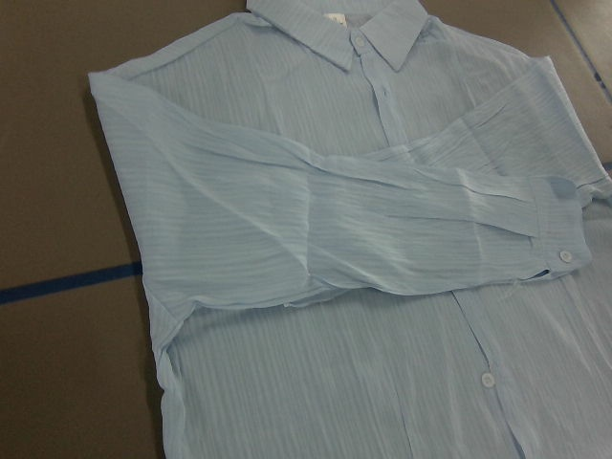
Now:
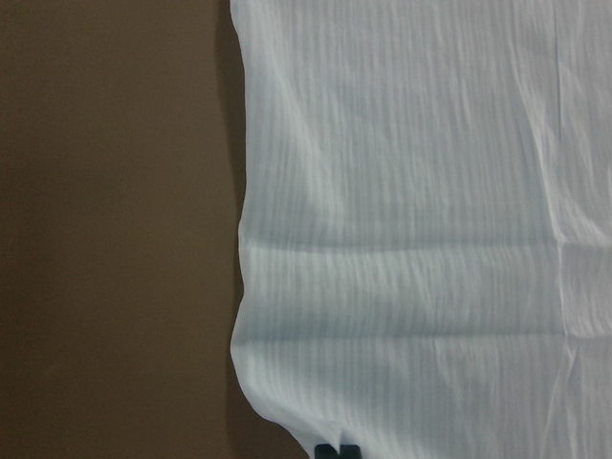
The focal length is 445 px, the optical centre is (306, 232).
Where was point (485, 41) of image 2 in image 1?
[359, 439]
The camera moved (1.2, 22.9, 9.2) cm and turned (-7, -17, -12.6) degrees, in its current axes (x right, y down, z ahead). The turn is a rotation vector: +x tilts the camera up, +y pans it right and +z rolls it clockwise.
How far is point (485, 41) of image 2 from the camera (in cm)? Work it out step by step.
Match in image 1: (359, 439)
Lens distortion: small
Corrected for the turn = (359, 439) rotated by (7, 17, 12.6) degrees = (451, 409)
Parallax in y = 409 − 41 = 368 px
Pixels from centre = 409 − 232 = 177 px
Depth = (focal length × move down − pixels from centre × move ahead) ÷ parallax = (445 × 22.9 − 177 × 9.2) ÷ 368 = (10190.5 − 1628.4) ÷ 368 = 8562.1 ÷ 368 = 23.3 cm
